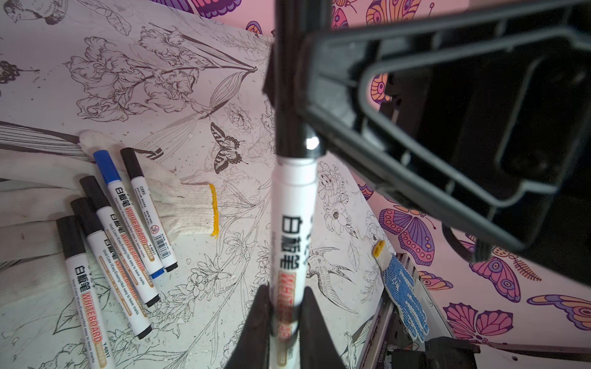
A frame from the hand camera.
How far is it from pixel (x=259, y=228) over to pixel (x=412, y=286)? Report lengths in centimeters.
47.9 cm
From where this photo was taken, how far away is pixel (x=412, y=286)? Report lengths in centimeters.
55.2 cm
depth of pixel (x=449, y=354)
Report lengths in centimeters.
30.9 cm
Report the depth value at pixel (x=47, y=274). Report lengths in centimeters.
17.7 cm
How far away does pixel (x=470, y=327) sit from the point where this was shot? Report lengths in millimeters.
583 mm
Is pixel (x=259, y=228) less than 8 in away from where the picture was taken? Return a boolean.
false
